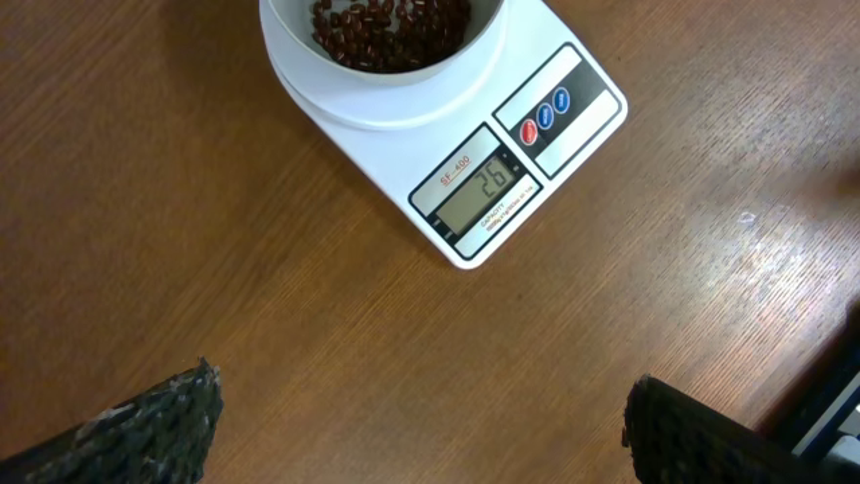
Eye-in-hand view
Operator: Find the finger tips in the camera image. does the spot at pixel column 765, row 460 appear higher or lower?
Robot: The spot at pixel column 765, row 460 is lower in the camera image.
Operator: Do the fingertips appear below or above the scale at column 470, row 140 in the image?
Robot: The fingertips appear below the scale at column 470, row 140 in the image.
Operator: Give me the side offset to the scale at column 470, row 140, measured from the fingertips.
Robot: About 25 millimetres right, I think.
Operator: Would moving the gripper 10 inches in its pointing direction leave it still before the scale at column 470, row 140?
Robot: no
